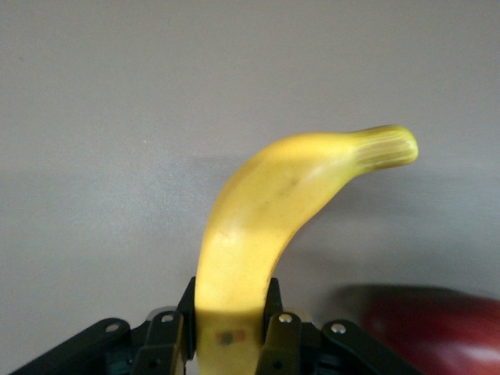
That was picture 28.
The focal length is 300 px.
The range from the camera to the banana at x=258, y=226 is 4.6 inches.
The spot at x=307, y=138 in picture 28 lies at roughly 4.9 inches from the camera.
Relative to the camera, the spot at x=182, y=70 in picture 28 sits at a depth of 8.8 inches.
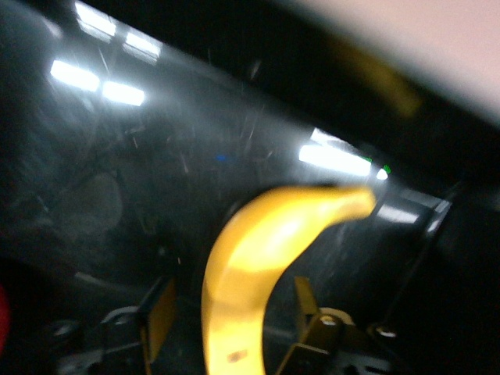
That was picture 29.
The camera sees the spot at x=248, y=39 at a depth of 6.4 inches.
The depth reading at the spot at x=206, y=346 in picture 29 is 5.6 inches.
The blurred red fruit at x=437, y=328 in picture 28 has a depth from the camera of 6.5 inches.
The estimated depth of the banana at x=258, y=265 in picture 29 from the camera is 5.3 inches.
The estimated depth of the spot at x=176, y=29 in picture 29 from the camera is 6.4 inches.
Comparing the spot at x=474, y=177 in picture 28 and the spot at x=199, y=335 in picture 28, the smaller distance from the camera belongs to the spot at x=199, y=335 in picture 28.
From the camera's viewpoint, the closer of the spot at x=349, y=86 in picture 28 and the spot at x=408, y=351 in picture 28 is the spot at x=408, y=351 in picture 28.
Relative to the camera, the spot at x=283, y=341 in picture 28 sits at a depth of 3.9 inches.
